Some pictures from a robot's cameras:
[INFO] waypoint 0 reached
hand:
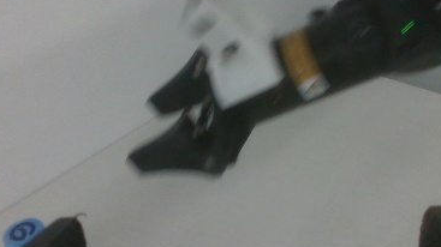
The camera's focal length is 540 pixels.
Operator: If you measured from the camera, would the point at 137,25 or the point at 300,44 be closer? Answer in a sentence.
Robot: Of the point at 137,25 and the point at 300,44, the lower depth value goes to the point at 300,44.
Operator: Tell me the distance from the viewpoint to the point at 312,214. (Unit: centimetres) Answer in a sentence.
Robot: The range from the camera to the point at 312,214 is 62.7 cm.
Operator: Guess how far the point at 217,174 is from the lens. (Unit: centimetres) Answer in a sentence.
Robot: The image puts the point at 217,174 at a depth of 39.8 cm.
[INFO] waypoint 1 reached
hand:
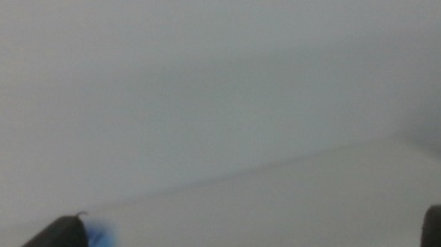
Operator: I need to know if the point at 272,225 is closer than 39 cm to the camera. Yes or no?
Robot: No
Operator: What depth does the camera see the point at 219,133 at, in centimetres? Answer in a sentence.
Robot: The point at 219,133 appears at a camera distance of 68.4 cm.
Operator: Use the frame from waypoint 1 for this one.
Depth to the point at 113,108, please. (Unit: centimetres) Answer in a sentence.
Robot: The camera is separated from the point at 113,108 by 59.3 cm.
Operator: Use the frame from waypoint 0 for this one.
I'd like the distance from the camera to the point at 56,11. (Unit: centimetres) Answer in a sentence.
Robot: The point at 56,11 appears at a camera distance of 66.3 cm.
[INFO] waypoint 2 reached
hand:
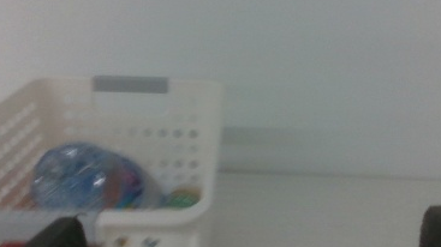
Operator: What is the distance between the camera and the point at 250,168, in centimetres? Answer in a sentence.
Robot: The range from the camera to the point at 250,168 is 67.1 cm.
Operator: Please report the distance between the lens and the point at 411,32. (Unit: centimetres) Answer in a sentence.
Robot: The estimated depth of the point at 411,32 from the camera is 59.6 cm.
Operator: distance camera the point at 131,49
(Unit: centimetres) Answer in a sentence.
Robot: From the viewpoint of this photo, the point at 131,49 is 62.0 cm away.
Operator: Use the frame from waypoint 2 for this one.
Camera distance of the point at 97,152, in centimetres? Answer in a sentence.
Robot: From where the picture was taken, the point at 97,152 is about 43.8 cm away.
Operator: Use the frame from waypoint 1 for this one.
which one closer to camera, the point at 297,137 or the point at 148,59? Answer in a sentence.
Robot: From the camera's viewpoint, the closer of the point at 297,137 and the point at 148,59 is the point at 148,59.
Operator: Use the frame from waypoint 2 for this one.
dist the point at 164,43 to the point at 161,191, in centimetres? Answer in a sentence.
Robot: The real-world distance between the point at 164,43 and the point at 161,191 is approximately 17.5 cm.
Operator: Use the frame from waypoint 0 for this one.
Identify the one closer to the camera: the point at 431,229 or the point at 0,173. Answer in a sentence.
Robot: Depth-wise, of the point at 431,229 and the point at 0,173, the nearer is the point at 431,229.
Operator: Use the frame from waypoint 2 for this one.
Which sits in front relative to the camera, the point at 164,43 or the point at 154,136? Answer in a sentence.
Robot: Of the point at 164,43 and the point at 154,136, the camera is closer to the point at 154,136.
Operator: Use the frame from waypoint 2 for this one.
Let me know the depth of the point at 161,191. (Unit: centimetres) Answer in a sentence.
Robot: The distance from the camera to the point at 161,191 comes out to 54.2 cm.
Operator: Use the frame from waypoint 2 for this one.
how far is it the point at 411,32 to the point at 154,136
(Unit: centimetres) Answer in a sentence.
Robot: The vector from the point at 411,32 to the point at 154,136 has a length of 30.5 cm.
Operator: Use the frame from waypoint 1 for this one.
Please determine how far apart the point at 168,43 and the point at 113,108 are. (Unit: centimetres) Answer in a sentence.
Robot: The distance separating the point at 168,43 and the point at 113,108 is roughly 9.2 cm.
